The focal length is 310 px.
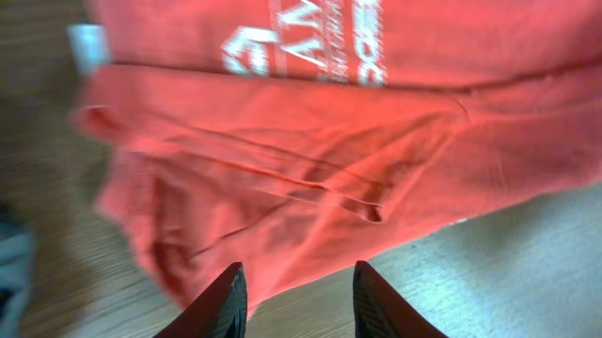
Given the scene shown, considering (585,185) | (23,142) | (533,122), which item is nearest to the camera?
(23,142)

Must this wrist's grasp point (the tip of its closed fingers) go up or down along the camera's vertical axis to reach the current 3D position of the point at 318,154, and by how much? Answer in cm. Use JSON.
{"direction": "up", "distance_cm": 4.3}

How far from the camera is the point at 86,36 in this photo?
0.540 ft

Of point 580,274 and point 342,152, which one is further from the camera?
point 580,274

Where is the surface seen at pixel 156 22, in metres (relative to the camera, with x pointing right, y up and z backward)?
(-0.081, 0.083, -0.169)

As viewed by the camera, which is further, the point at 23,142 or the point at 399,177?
the point at 399,177

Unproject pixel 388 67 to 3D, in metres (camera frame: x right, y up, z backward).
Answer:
(0.058, 0.069, -0.204)

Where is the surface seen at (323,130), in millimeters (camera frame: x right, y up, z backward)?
(13, 25, -197)

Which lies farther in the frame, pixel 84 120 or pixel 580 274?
pixel 580 274

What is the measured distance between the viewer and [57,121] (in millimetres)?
167

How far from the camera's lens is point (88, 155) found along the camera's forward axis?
17.2 cm

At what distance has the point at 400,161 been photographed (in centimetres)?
21.4

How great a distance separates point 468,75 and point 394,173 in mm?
90

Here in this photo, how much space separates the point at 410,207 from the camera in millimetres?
220

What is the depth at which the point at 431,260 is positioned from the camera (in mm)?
233

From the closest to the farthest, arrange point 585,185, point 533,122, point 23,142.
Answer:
1. point 23,142
2. point 533,122
3. point 585,185

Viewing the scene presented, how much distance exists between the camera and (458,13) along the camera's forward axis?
212 mm

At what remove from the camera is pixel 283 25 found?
186 mm

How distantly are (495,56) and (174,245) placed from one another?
256mm

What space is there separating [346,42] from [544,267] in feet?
0.833

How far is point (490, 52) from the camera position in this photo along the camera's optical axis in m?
0.221

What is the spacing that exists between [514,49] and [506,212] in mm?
126

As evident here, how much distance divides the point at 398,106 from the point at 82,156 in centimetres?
19.7

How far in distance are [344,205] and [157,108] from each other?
0.129 meters

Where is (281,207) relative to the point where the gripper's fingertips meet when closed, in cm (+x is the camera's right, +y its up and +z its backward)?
(-1.2, 0.9, -10.1)

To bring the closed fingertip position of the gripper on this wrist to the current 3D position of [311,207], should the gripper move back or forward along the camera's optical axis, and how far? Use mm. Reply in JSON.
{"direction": "forward", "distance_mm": 103}

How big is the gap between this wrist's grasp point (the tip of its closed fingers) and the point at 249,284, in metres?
0.108
